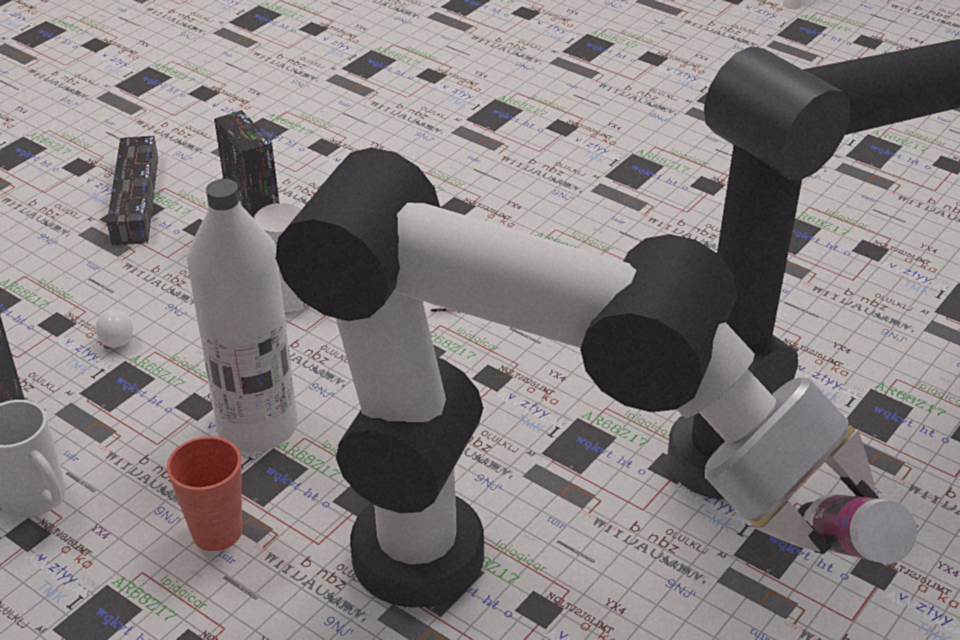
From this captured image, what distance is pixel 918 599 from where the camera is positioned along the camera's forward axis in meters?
1.407

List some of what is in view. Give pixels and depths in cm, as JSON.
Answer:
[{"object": "box", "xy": [133, 191], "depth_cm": 187.3}]

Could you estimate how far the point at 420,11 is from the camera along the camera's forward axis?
230.0 cm

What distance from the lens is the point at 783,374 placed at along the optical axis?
1434mm

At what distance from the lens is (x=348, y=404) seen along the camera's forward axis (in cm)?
162.2

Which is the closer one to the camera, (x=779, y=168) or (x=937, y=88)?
(x=779, y=168)

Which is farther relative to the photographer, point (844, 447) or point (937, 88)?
point (937, 88)

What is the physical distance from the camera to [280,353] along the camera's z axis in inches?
59.42

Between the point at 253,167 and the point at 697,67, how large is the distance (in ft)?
2.471

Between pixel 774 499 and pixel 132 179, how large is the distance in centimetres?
104.5

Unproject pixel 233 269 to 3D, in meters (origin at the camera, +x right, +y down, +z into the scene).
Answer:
(-0.237, -0.049, 1.416)

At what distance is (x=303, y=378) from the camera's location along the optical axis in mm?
1655

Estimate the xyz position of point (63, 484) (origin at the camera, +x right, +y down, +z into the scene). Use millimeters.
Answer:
(-429, 170, 1519)

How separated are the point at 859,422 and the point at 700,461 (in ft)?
0.685

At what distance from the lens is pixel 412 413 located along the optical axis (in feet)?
4.207

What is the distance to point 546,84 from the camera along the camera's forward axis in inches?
83.84

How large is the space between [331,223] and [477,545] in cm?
41.8

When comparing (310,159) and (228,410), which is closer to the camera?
(228,410)
